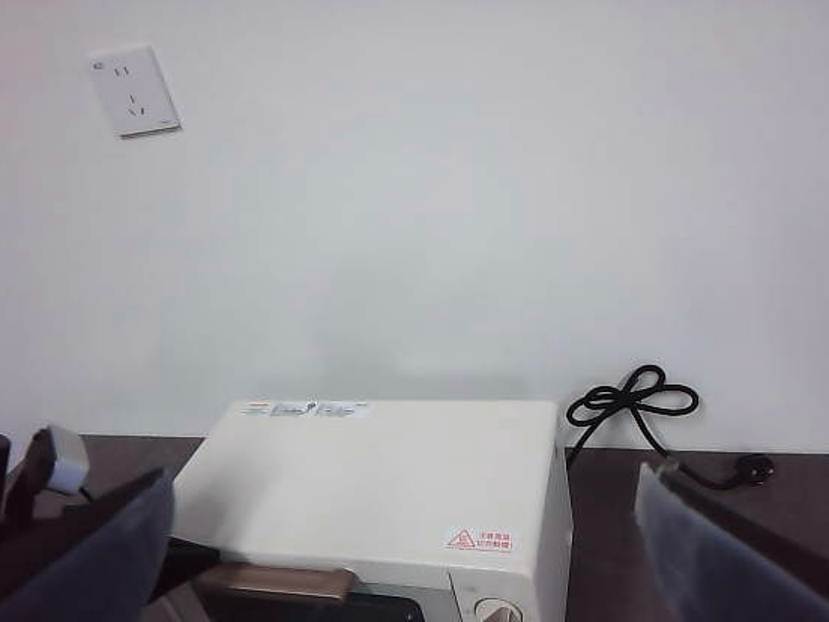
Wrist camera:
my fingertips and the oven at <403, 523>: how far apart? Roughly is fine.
43 centimeters
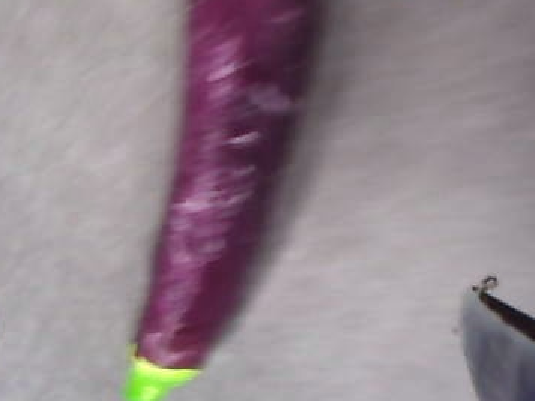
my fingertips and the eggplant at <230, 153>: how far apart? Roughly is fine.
7 centimeters
